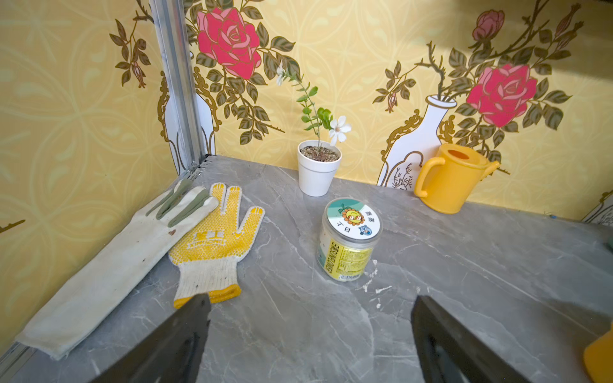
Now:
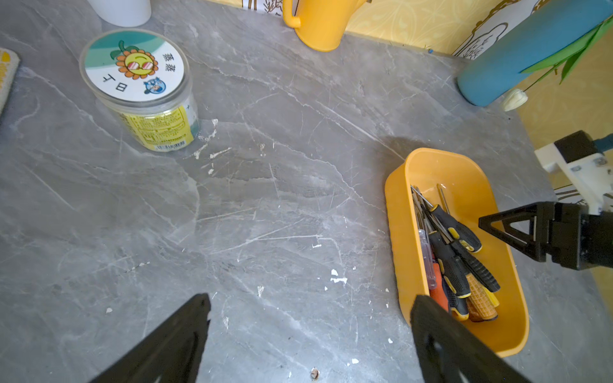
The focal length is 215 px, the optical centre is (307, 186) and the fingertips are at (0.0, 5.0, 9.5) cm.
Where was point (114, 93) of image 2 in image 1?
[344, 233]
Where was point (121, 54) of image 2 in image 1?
[343, 210]
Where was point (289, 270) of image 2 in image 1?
out of view
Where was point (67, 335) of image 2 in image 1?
out of view
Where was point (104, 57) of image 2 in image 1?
[336, 212]
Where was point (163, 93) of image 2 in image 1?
[370, 235]
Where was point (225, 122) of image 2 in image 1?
[382, 263]
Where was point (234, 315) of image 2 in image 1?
out of view
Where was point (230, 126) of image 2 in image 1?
[387, 267]
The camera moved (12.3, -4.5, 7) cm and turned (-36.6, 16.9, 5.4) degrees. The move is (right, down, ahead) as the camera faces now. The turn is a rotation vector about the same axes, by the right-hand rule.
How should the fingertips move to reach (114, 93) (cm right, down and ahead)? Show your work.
Same point in image 1: (344, 233)
Lens distortion: small
Without the rotation = (344, 233) rotated by (36.6, -16.9, -5.4) degrees = (276, 87)
Disparity in x = 276 - 114 = 162 px
Pixels from centre = 276 - 307 = -31 px
Depth = (focal length * move right - pixels from centre * move ahead) / disparity = (215 * 12.3 - (-31) * 7) / 162 = (2644.5 - (-217)) / 162 = 2861.5 / 162 = 17.7 cm
Right of the camera ~ -16.0 cm
Down from the camera ~ -7.2 cm
From the fingertips = (right, down, depth) - fingertips = (-16.0, -7.2, 17.7) - (0.0, 5.0, 9.5) = (-16.0, -12.2, 8.2) cm
Is that point where the fingertips would close? no
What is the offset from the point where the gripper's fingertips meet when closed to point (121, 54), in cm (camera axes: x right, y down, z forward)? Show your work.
Same point in image 1: (343, 210)
Lens distortion: small
Without the rotation = (343, 210) rotated by (36.6, -16.9, -5.4) degrees = (272, 59)
Disparity in x = 272 - 121 = 151 px
Pixels from centre = 272 - 307 = -35 px
Depth = (focal length * move right - pixels from centre * move ahead) / disparity = (215 * 12.3 - (-35) * 7) / 151 = (2644.5 - (-245)) / 151 = 2889.5 / 151 = 19.1 cm
Right of the camera ~ -16.6 cm
Down from the camera ~ -11.1 cm
From the fingertips = (right, down, depth) - fingertips = (-16.6, -11.1, 19.1) - (0.0, 5.0, 9.5) = (-16.6, -16.1, 9.6) cm
Is that point where the fingertips would close? no
